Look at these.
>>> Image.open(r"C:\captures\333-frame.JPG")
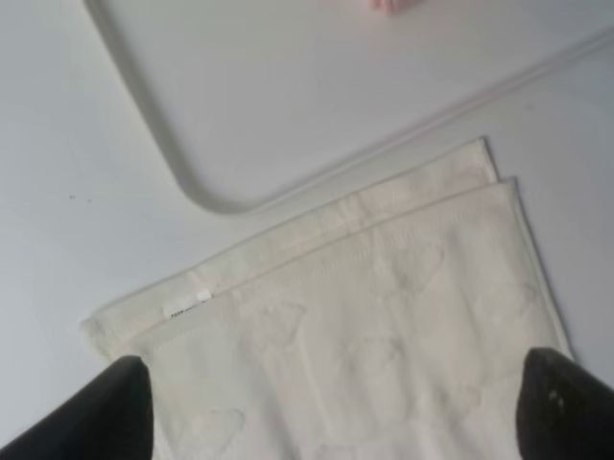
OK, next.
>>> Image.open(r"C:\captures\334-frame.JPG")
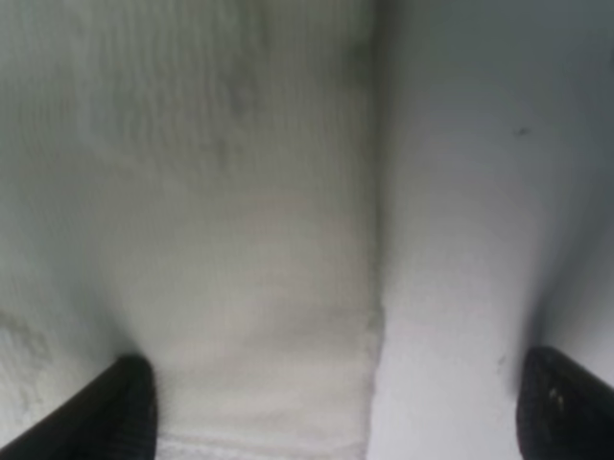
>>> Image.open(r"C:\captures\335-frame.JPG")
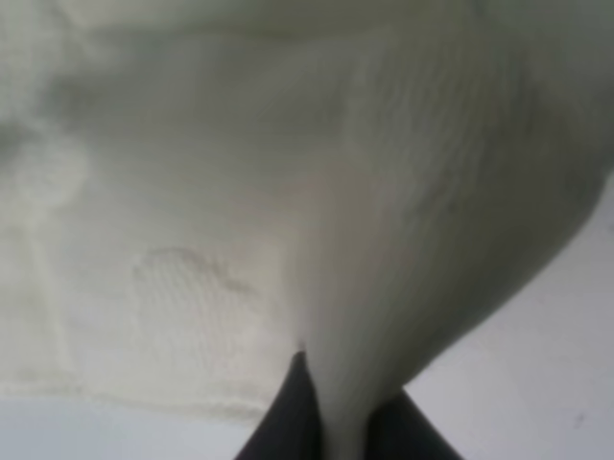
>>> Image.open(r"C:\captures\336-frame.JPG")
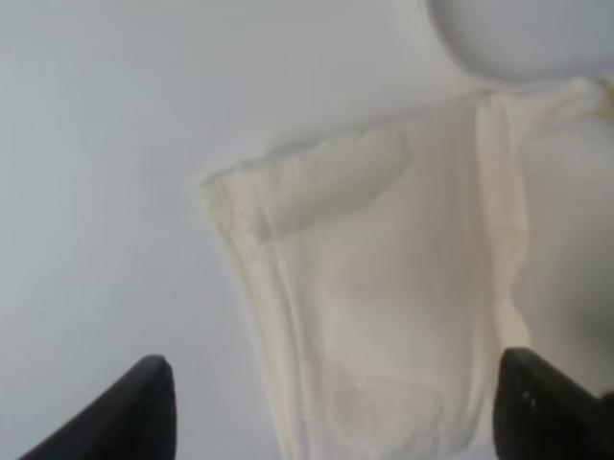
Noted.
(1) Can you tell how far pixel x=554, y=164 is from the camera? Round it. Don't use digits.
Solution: Eight inches
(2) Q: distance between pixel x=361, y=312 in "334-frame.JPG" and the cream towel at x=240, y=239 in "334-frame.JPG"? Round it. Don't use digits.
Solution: One inch
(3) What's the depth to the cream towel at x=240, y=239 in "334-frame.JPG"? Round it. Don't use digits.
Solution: Four inches
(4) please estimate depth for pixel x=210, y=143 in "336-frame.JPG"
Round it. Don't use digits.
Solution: Eight inches
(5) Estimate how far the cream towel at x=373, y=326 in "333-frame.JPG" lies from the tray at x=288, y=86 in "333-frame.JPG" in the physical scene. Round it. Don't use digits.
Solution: Six inches
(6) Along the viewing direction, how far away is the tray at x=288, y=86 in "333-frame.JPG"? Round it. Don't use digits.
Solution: Thirteen inches
